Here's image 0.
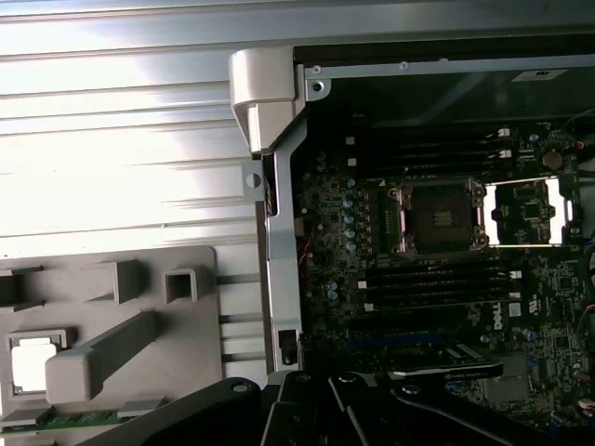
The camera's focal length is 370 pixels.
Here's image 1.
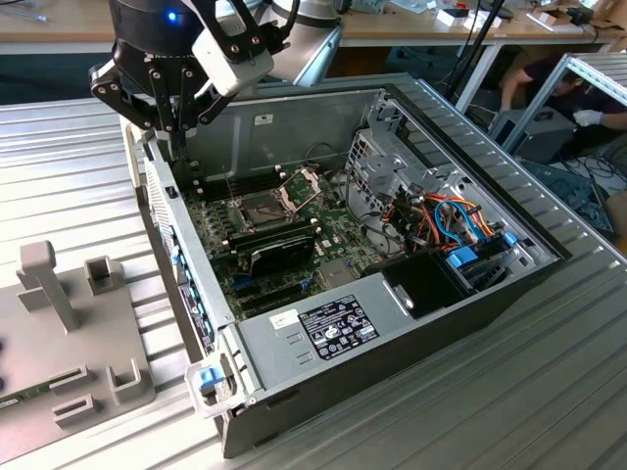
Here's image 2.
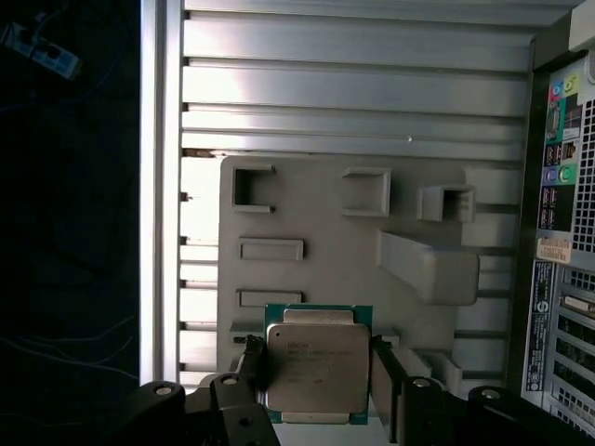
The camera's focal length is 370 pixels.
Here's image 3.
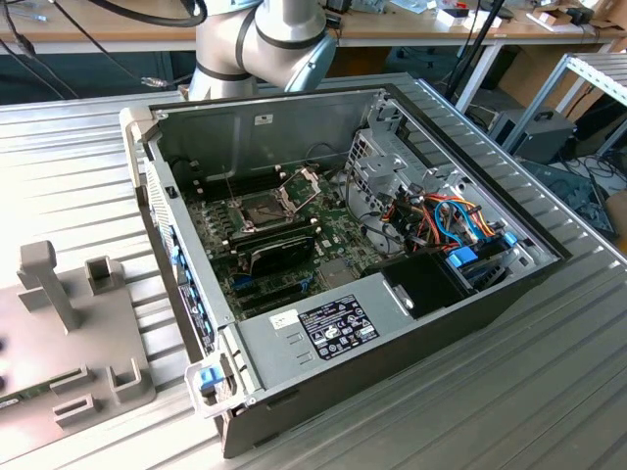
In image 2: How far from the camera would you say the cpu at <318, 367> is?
about 152 mm
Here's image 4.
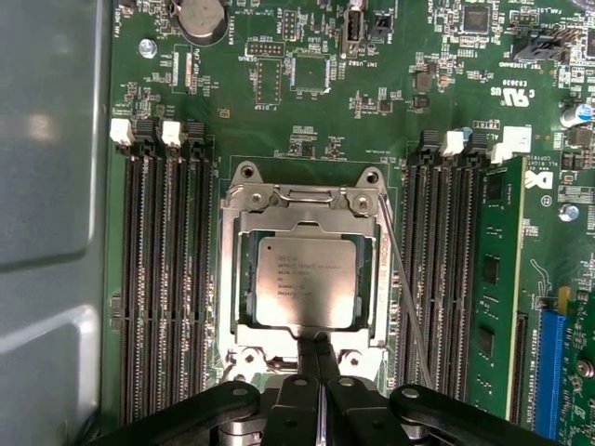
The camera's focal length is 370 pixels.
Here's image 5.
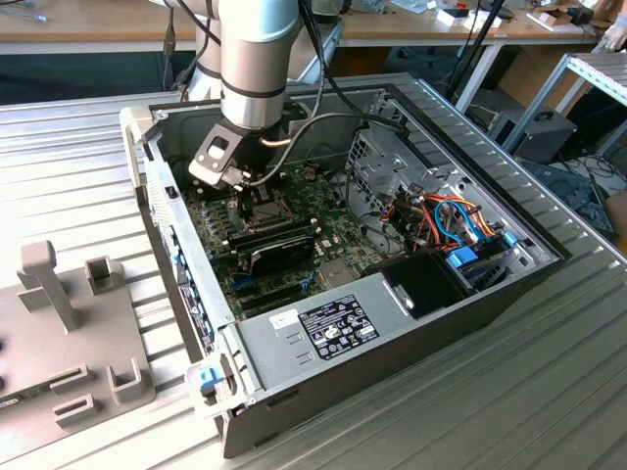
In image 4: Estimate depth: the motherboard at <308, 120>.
about 168 mm
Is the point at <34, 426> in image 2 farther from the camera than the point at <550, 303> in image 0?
yep
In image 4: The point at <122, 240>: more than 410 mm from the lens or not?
nope
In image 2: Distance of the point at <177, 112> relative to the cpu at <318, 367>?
about 264 mm
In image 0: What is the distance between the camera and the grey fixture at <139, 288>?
about 368 mm
